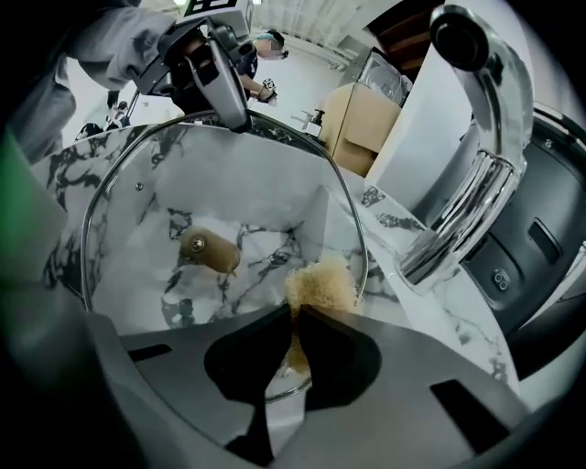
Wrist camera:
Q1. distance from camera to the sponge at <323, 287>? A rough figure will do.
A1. Close to 12 cm.

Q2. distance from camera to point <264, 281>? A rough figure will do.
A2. Close to 21 cm.

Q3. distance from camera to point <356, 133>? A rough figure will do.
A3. Close to 51 cm.

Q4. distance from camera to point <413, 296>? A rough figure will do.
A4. Close to 10 cm.

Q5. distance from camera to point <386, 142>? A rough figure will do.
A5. Close to 50 cm.

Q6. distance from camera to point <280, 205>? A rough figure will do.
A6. Close to 27 cm.

